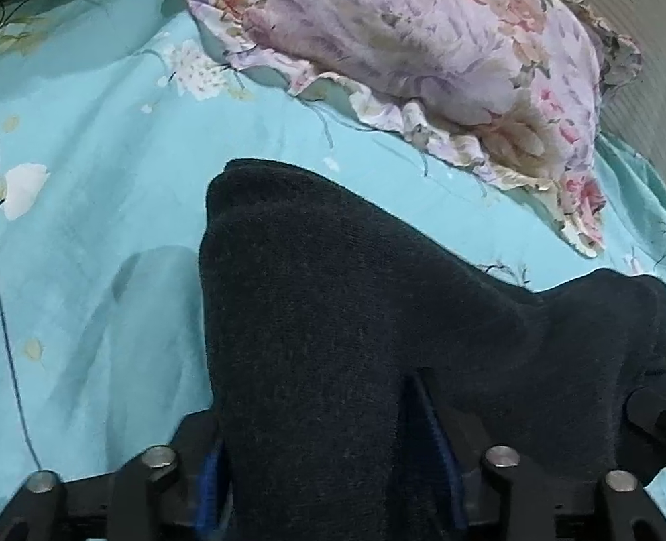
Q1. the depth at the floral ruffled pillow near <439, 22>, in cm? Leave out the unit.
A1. 28.9

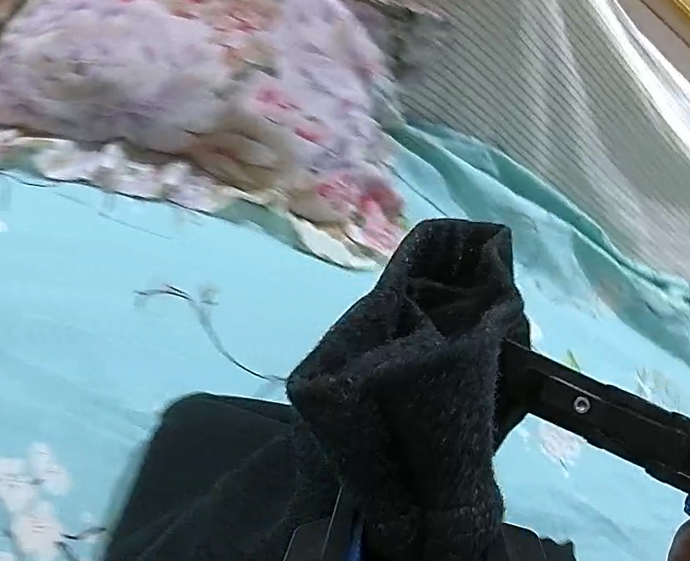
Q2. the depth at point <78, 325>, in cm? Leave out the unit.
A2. 28.0

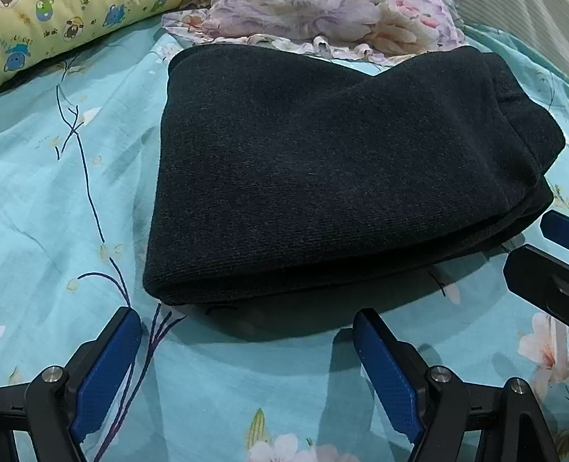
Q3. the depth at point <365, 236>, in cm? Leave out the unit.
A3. 9.6

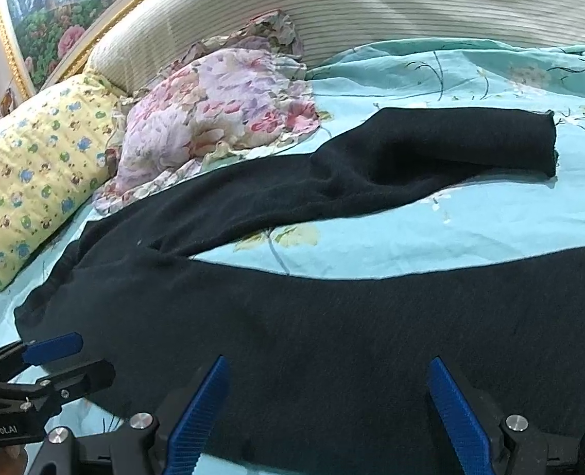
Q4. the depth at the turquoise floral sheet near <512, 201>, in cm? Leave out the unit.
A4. 19.1

